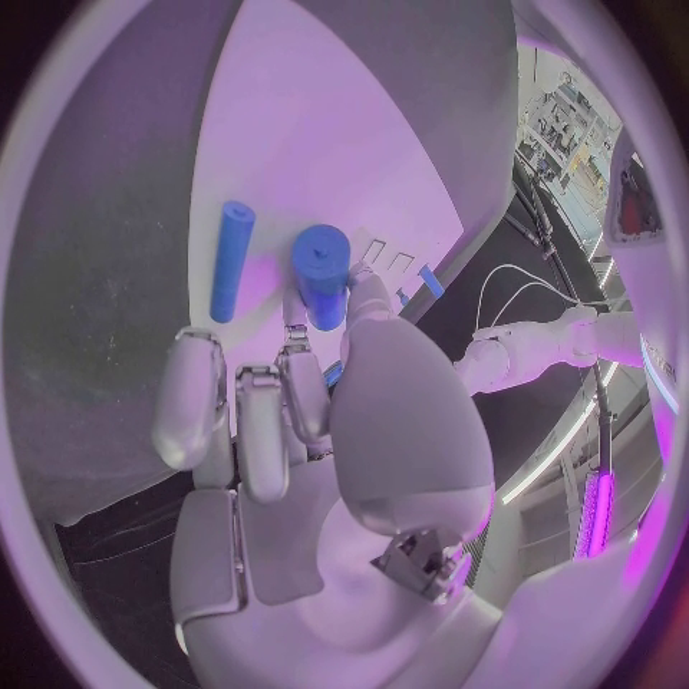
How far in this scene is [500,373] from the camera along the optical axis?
1.007 ft

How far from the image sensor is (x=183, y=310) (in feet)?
0.296

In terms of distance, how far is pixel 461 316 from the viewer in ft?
2.246

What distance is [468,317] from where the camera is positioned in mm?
668

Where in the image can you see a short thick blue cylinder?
(320,272)

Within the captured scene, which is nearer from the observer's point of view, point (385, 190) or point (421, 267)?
point (385, 190)

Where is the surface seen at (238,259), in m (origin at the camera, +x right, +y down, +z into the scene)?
(-0.042, -0.029, 0.074)

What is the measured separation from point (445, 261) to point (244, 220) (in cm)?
42.4

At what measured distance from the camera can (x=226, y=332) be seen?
0.120m

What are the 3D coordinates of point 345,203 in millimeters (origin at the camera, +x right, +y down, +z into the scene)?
(4, -70, 109)

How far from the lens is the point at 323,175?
0.087 meters

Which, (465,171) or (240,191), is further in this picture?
(465,171)

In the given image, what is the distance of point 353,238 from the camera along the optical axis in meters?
0.138

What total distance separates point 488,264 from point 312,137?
79.0cm

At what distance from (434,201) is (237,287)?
19.7 cm

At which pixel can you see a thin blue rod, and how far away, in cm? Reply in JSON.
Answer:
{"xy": [228, 257], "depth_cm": 7.1}

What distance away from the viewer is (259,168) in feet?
0.213

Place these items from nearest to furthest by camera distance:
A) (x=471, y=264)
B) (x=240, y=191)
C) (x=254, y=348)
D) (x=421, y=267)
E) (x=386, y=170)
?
(x=240, y=191) → (x=386, y=170) → (x=254, y=348) → (x=421, y=267) → (x=471, y=264)

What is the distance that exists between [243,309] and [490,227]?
0.684 meters
